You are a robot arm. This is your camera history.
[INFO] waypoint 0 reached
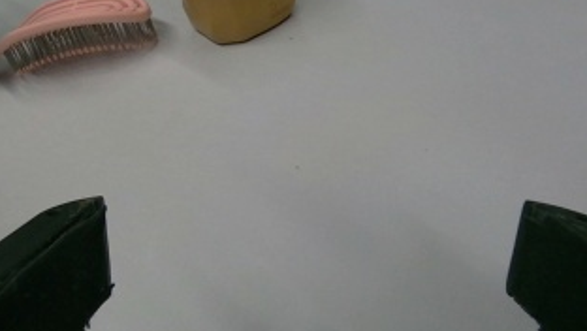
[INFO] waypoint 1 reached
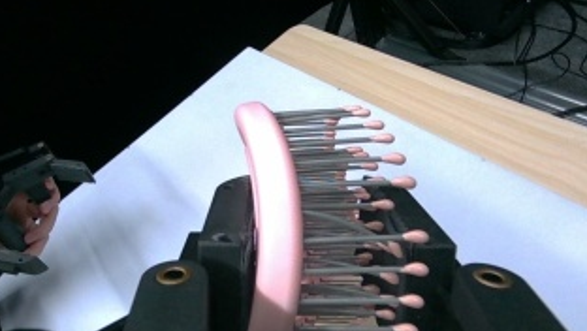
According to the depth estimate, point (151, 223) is 0.491m from the camera.
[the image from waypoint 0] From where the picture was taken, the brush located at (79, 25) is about 0.301m away.
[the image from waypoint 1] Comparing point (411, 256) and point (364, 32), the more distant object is point (364, 32).
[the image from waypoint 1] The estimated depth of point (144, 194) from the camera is 0.525m.
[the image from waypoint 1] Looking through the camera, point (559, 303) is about 0.317m away.
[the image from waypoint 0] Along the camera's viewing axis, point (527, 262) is 0.086m out.
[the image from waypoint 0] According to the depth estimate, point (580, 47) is 0.245m from the camera.
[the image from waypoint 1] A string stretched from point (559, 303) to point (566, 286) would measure 0.015m.
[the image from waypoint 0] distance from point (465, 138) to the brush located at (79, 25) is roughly 0.279m
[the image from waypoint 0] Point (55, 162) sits 0.239m from the camera.
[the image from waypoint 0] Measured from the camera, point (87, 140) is 0.250m away.
